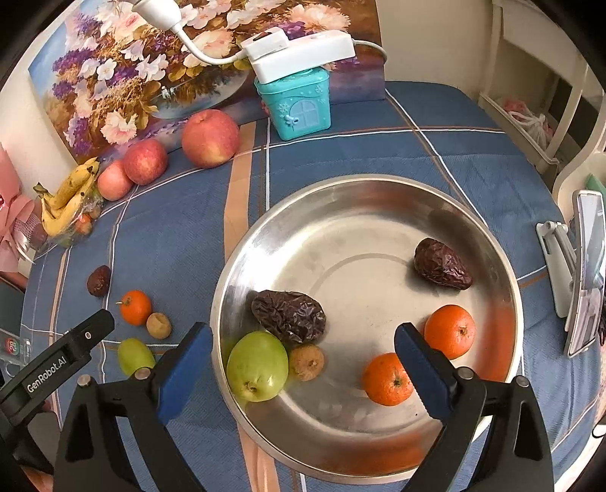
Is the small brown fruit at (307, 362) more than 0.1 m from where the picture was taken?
Yes
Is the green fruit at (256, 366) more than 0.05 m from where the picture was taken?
Yes
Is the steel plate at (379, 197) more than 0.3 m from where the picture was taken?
No
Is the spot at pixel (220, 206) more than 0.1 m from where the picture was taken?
Yes
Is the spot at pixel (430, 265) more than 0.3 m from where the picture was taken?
No
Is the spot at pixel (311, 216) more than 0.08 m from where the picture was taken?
Yes
